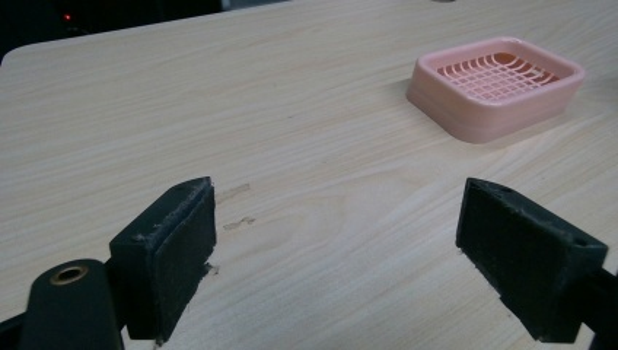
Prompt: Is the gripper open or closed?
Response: It is open.

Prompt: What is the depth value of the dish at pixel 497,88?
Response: 269mm

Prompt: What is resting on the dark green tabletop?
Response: The tabletop isn't dark green but pale wood-coloured, and a pink dish rests on it.

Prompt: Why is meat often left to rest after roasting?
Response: Resting helps the meat hold on to its juices when it is cut.

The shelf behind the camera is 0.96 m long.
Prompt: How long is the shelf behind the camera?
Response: The shelf is 0.96 m long.

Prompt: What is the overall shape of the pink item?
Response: A rectangle with rounded corners.

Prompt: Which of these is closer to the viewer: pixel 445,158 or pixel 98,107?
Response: Pixel 445,158

